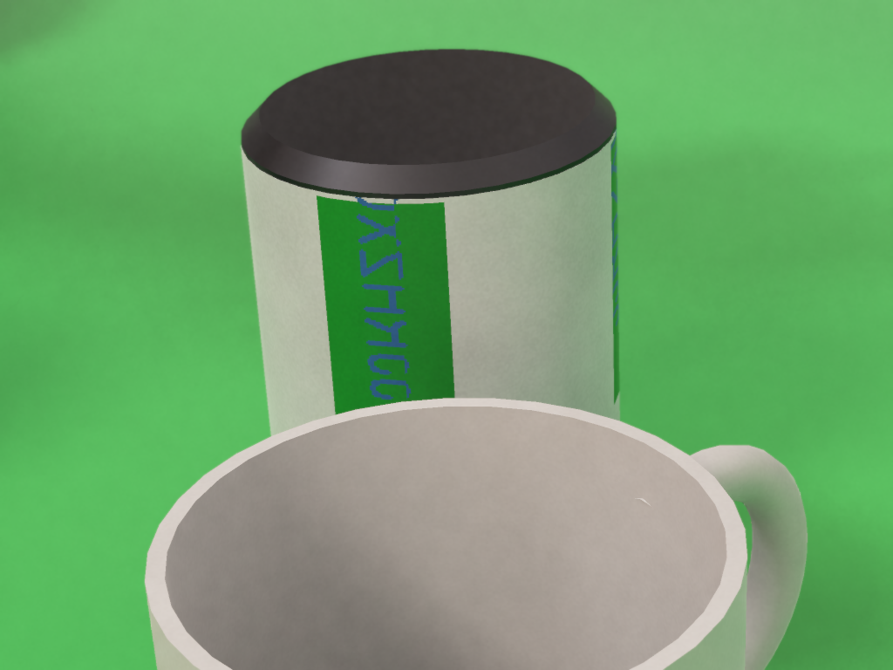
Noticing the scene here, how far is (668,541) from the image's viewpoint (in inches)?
12.64

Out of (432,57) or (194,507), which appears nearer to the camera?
(194,507)

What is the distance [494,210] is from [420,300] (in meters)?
0.022

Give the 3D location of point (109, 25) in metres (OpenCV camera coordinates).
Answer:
(-0.141, -0.129, 0.806)

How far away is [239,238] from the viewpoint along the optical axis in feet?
1.970

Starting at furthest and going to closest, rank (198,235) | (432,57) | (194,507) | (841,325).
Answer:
(198,235), (841,325), (432,57), (194,507)

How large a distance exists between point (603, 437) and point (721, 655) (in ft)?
0.191

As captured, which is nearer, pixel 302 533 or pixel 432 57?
pixel 302 533

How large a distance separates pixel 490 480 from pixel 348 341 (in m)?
0.045

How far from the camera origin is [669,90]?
2.302 feet

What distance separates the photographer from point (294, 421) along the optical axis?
0.386 meters

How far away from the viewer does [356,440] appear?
0.332 m

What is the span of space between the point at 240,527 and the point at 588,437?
60 mm

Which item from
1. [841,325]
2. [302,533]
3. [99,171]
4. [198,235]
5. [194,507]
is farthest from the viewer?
[99,171]

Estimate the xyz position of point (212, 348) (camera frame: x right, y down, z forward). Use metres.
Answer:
(-0.065, 0.004, 0.533)

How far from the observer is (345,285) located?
14.17 inches

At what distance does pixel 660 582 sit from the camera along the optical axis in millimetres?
327

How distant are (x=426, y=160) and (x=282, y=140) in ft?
0.100

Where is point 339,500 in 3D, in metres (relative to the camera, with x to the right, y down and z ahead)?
(-0.019, 0.029, 0.336)

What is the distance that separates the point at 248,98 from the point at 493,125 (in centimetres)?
36.4

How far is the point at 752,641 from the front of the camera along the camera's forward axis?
353 millimetres

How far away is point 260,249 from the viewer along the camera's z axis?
1.235 ft

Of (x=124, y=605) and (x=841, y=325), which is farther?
(x=841, y=325)
